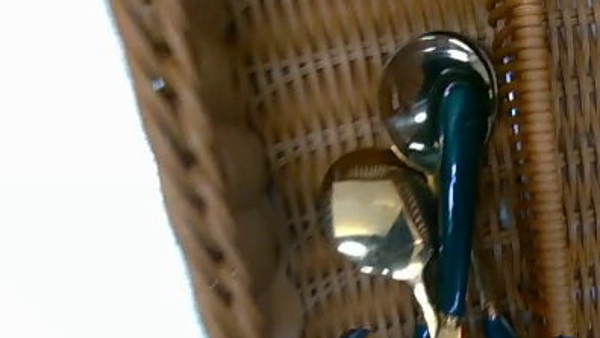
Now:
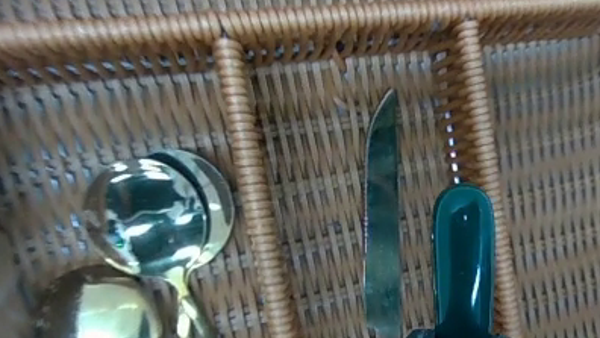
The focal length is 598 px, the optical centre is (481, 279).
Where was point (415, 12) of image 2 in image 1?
out of view
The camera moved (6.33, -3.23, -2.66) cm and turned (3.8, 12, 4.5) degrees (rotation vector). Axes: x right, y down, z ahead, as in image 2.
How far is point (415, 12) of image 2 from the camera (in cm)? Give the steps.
Same point in image 1: out of view, so can't triangulate
Estimated depth ≈ 20.6 cm
